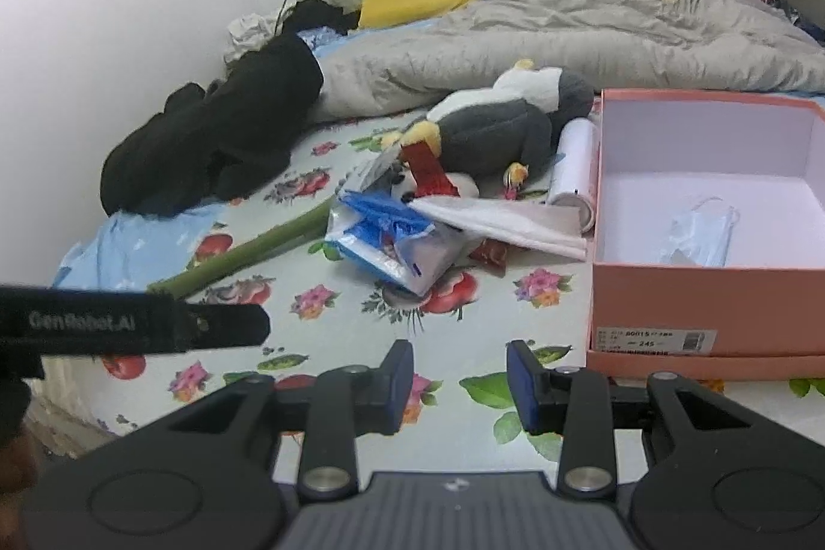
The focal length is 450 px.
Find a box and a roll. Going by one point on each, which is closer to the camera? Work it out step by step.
Box: at (754, 287), depth ≈ 25.1 cm
Roll: at (573, 165), depth ≈ 51.6 cm
Compare the depths: 25.1 < 51.6
Closer: box
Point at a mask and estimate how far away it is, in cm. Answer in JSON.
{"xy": [702, 232], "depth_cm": 44.5}
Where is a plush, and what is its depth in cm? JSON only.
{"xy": [499, 123], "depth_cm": 54.6}
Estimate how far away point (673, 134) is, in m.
0.53
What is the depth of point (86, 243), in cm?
74.5
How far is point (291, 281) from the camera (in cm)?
52.7
